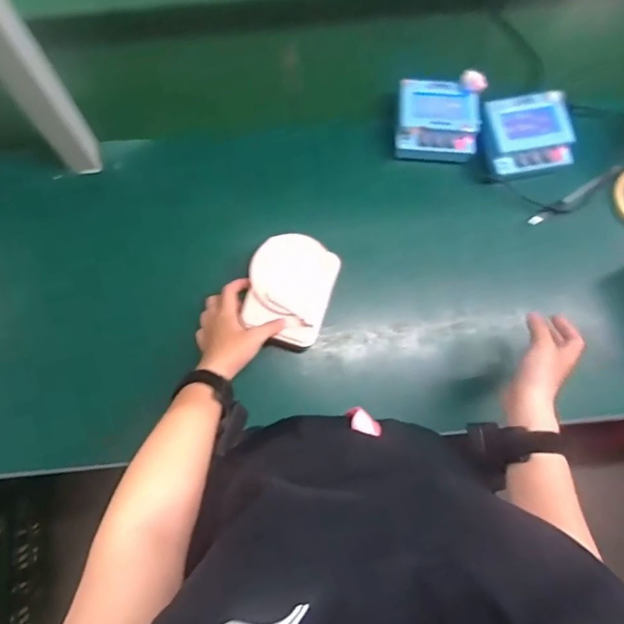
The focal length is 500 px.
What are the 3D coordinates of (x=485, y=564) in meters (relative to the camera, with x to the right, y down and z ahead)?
(0.082, 0.122, 0.251)

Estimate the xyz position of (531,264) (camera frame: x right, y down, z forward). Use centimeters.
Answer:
(29.6, -6.6, 71.7)

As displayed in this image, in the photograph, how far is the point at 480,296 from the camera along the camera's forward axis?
0.709 metres

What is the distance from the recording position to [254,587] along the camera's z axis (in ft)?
0.813

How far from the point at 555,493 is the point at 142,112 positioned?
0.844 metres

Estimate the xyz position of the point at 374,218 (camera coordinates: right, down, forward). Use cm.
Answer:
(9.4, -15.0, 81.5)

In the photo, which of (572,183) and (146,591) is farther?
(572,183)

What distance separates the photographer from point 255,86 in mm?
847

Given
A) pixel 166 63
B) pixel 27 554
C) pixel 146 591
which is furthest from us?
pixel 27 554

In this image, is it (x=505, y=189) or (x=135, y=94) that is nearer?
(x=505, y=189)

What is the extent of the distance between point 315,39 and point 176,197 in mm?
357

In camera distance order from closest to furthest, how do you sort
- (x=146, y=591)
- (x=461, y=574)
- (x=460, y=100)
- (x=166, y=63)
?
(x=461, y=574)
(x=146, y=591)
(x=460, y=100)
(x=166, y=63)

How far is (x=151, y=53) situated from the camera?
0.849 m

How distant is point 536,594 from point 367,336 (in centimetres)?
43.6

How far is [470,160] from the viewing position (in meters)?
0.722

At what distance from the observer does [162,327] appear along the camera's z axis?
36.70 inches

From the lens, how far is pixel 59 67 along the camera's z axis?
2.728ft

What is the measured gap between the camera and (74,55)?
833mm

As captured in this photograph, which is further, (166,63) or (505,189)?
(166,63)

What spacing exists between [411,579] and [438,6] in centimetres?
75.8

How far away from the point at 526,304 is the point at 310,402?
0.319m

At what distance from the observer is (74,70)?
84.0 cm

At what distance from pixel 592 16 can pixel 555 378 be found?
0.953 m
